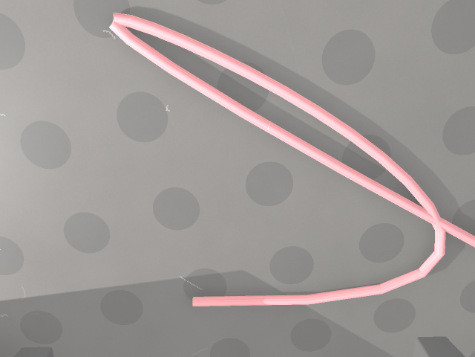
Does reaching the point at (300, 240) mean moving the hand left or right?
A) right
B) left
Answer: A)
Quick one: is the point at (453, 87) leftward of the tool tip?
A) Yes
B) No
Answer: B)
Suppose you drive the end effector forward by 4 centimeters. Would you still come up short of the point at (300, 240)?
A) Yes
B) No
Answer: A)
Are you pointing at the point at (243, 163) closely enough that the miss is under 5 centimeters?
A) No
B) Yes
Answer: B)
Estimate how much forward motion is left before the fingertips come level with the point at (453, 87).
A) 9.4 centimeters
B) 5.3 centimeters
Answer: A)
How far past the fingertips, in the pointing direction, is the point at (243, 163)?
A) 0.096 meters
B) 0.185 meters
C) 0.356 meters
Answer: A)
